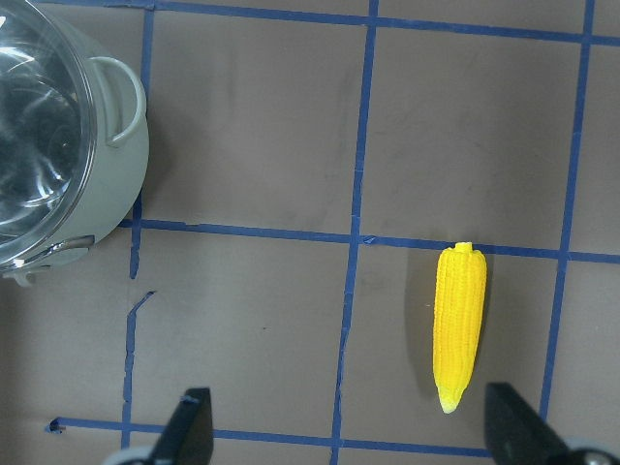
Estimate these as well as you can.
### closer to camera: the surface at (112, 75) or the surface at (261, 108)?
The surface at (112, 75).

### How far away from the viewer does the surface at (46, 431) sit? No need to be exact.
Roughly 20 in.

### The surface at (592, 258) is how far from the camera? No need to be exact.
Roughly 20 in.

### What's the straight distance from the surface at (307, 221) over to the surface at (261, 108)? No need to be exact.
Roughly 5 in.

